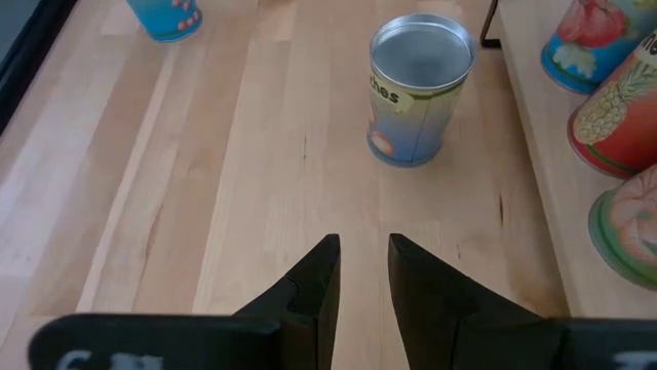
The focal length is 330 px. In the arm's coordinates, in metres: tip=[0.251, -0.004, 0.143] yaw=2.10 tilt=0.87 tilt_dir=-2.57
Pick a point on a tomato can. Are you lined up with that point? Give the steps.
Tomato can: at (603, 29)
Where the gripper would land if lowered vertically: (357, 318)
Offset right in the picture ≈ 0.164 m
Offset up in the picture ≈ 0.157 m
Picture right, in the arm's axes = (cos(yaw), sin(yaw)) = (cos(2.10), sin(2.10)) = (-0.505, 0.863)
Picture up, in the arm's axes = (-sin(yaw), cos(yaw)) = (-0.863, -0.505)
Move = offset right · picture right + offset up · picture up = 0.164 · (-0.505, 0.863) + 0.157 · (-0.863, -0.505) = (-0.218, 0.062) m
New position = tip + move = (0.251, -0.004) + (-0.218, 0.062) = (0.033, 0.058) m
Length of the move = √((-0.218)² + 0.062²) = 0.227 m
Lined up (within 0.02 m)? 0.227 ≥ 0.02, so no
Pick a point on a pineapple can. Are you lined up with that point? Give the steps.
Pineapple can: at (612, 124)
Where the gripper would land if lowered vertically: (357, 318)
Offset right in the picture ≈ 0.160 m
Offset up in the picture ≈ 0.097 m
Picture right, in the arm's axes = (cos(yaw), sin(yaw)) = (cos(2.10), sin(2.10)) = (-0.505, 0.863)
Picture up, in the arm's axes = (-sin(yaw), cos(yaw)) = (-0.863, -0.505)
Move = offset right · picture right + offset up · picture up = 0.160 · (-0.505, 0.863) + 0.097 · (-0.863, -0.505) = (-0.165, 0.089) m
New position = tip + move = (0.251, -0.004) + (-0.165, 0.089) = (0.086, 0.085) m
Length of the move = √((-0.165)² + 0.089²) = 0.187 m
Lined up (within 0.02 m)? 0.187 ≥ 0.02, so no
